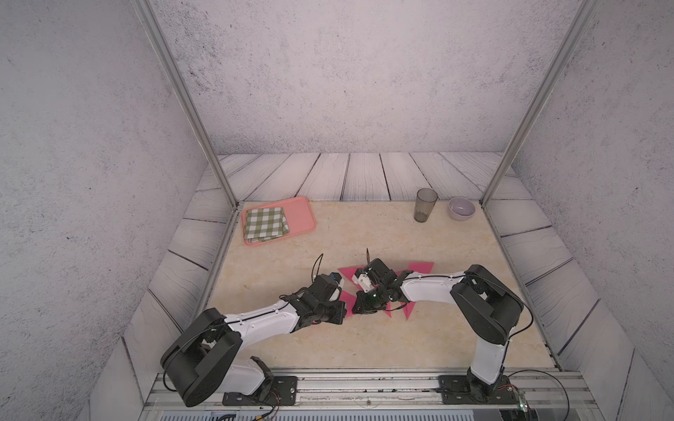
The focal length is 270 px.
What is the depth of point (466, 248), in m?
1.07
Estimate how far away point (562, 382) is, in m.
0.75
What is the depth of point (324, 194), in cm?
124.2
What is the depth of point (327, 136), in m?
1.03
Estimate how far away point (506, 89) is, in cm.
89.4
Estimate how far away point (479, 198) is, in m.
1.26
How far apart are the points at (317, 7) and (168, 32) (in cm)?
44.1
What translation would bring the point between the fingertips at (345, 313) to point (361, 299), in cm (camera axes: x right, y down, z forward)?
5.0, -6.3, -5.3
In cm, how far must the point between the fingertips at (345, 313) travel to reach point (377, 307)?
11.7
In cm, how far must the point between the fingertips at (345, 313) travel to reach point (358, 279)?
11.8
